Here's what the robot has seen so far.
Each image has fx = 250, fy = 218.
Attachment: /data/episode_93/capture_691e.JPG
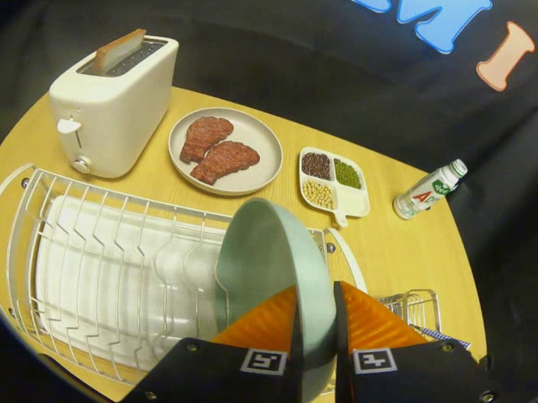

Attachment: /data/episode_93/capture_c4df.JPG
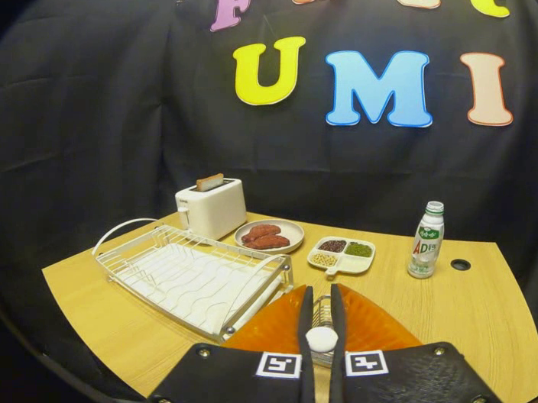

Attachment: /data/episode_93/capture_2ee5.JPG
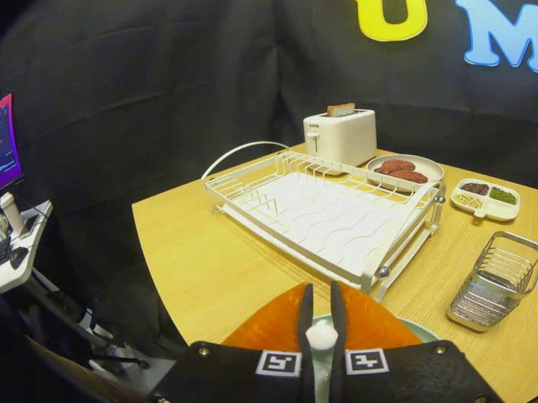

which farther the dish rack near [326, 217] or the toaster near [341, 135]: the toaster
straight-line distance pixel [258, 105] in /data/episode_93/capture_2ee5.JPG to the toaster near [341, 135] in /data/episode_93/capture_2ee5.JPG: 60.2 centimeters
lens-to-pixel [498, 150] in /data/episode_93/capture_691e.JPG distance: 62.1 centimeters
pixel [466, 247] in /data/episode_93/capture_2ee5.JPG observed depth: 29.3 centimeters
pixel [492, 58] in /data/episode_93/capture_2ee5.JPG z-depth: 35.7 centimeters
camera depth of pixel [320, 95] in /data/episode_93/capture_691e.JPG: 57.1 centimeters
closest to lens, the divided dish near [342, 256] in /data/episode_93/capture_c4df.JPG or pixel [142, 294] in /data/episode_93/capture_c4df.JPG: pixel [142, 294] in /data/episode_93/capture_c4df.JPG
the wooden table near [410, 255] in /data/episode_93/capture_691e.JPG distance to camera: 44.6 centimeters
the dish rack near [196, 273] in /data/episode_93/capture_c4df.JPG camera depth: 52.8 centimeters
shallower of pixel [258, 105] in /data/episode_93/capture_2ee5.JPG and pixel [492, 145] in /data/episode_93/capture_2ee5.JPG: pixel [492, 145] in /data/episode_93/capture_2ee5.JPG
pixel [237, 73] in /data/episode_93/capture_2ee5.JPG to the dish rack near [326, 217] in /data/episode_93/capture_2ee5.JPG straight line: 84.0 centimeters
